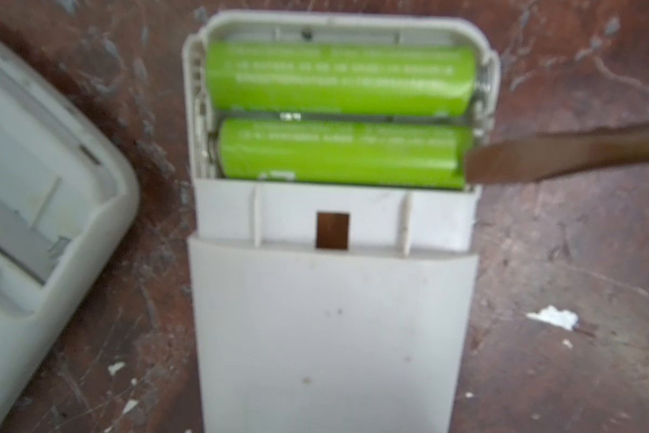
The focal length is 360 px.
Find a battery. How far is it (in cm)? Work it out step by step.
Position in the image: (330, 152)
Endpoints: (218, 147), (462, 157)
Span in the image = √((462 - 218)² + (157 - 147)²) = 244 px
True span ≈ 4.1 cm
Distance = focal length · true span / span in the image = 360 · 4.1 / 244 = 6.0 cm
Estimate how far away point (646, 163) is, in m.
0.072
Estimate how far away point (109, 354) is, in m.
0.093
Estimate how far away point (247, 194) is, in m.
0.064
